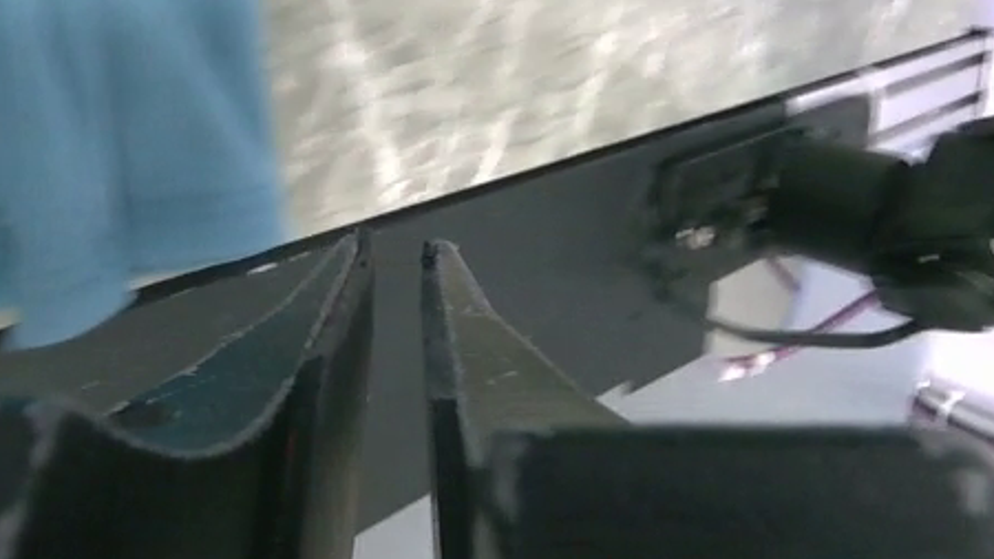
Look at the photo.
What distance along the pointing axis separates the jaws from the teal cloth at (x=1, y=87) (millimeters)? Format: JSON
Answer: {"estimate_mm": 59}
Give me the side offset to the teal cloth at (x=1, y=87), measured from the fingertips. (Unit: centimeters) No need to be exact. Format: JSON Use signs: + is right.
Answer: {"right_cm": -10}
